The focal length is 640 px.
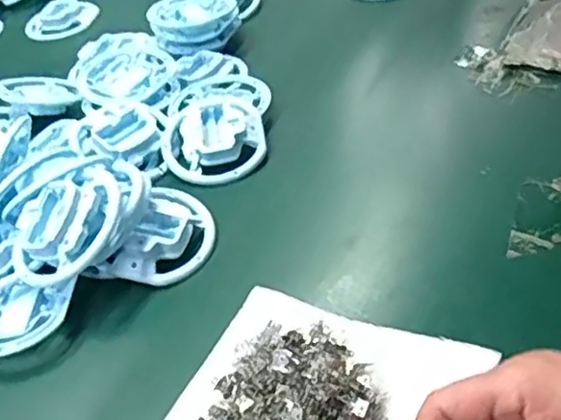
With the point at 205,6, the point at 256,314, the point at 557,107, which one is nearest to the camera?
the point at 256,314

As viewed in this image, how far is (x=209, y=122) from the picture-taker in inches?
25.52

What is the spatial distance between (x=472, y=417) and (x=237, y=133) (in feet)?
1.329

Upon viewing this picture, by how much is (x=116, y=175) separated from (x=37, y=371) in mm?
178

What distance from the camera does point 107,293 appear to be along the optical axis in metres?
0.522

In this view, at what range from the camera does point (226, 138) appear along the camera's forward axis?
62.8 centimetres

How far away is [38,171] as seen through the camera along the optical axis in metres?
0.555

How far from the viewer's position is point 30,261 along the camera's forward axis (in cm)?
51.9

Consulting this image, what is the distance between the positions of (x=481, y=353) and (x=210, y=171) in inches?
12.76

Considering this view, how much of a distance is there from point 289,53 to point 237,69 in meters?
0.073

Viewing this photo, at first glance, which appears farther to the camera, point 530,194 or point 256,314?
point 530,194

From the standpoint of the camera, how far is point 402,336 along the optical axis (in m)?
0.433

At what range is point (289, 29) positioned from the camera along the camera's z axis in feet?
2.820

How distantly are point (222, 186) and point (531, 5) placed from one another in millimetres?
456

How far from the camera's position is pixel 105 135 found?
0.645 m

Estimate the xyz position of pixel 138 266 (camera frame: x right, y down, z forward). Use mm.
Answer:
(-117, 48, 527)

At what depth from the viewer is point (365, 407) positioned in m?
0.380

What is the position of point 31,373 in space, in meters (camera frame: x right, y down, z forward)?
(-0.190, 0.126, 0.482)

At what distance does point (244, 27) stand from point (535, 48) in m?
0.378

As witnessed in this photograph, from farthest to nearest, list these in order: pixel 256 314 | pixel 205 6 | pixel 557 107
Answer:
pixel 205 6, pixel 557 107, pixel 256 314

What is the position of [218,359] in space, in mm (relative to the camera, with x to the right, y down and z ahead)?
(-43, 106, 441)
